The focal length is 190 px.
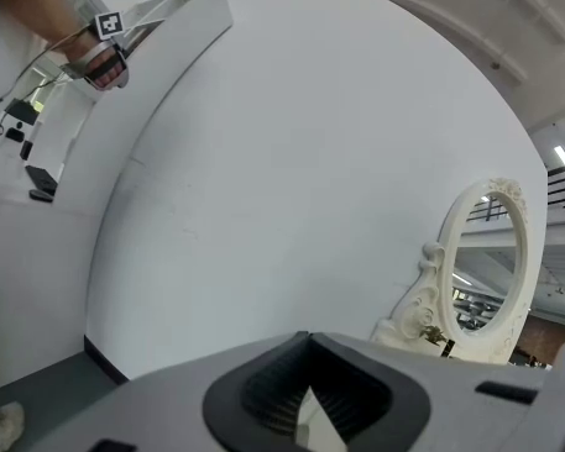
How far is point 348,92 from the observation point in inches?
23.38

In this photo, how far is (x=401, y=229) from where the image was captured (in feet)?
1.705

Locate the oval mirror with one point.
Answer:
(488, 263)

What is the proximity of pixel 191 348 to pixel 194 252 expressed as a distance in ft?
1.122

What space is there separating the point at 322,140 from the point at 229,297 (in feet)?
1.921

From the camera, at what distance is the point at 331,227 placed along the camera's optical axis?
54.5 centimetres

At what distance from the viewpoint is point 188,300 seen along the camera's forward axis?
0.570m

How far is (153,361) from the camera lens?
1.843ft

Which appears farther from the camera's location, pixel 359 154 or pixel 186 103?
pixel 186 103

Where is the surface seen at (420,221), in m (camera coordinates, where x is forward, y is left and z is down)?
(0.514, -0.453, -0.022)

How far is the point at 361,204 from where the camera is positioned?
0.543 meters

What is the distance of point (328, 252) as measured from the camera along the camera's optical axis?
1.765 feet

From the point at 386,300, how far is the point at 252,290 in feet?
1.387

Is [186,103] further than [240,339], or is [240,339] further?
[186,103]

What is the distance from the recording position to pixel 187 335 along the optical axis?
1.829 ft

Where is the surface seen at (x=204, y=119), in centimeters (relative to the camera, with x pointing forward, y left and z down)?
(64.2, 29.7, -40.0)

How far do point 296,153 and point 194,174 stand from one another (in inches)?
13.69
